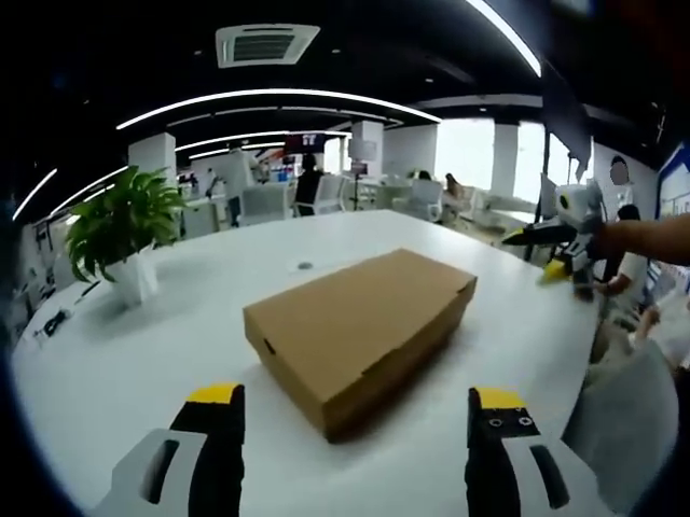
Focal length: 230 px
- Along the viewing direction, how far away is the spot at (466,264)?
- Depth: 0.61 meters.
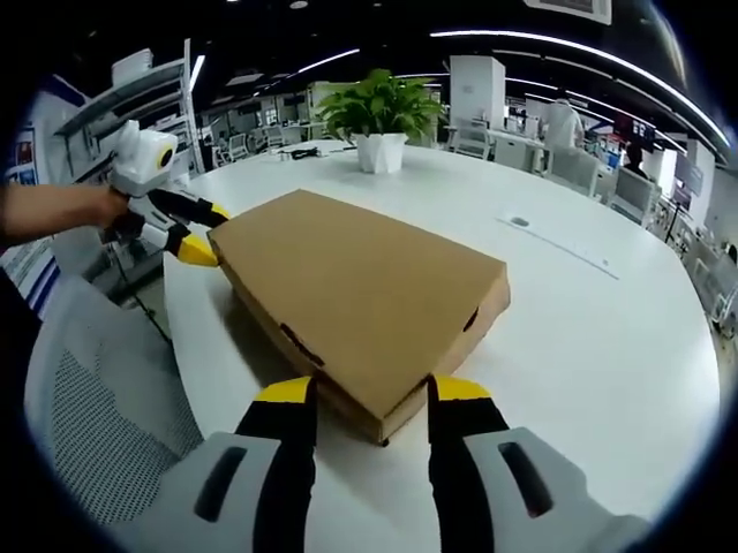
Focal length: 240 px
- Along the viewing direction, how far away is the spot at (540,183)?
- Depth: 0.68 meters.
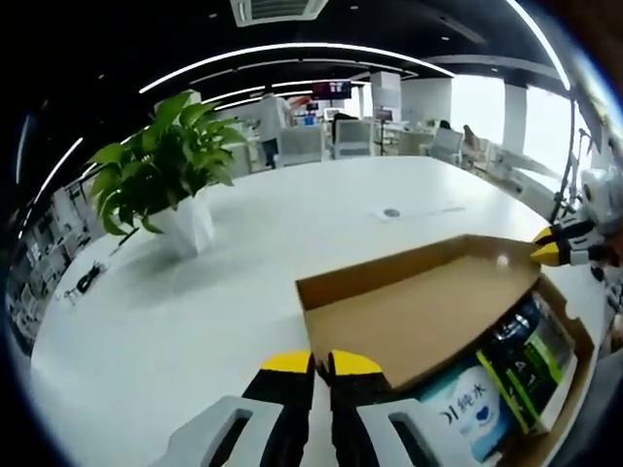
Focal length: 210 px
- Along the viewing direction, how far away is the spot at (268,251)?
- Depth: 0.38 meters.
